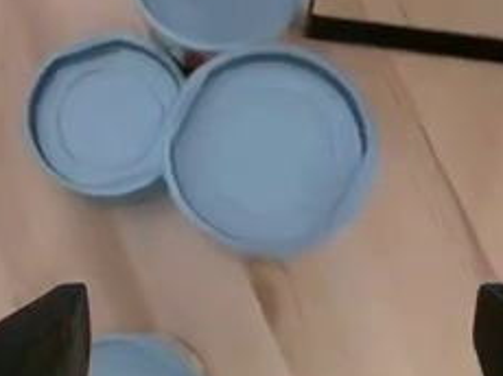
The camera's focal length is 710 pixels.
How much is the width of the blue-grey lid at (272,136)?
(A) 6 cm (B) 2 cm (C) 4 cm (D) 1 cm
(A)
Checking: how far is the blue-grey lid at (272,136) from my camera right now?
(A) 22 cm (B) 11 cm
(A)
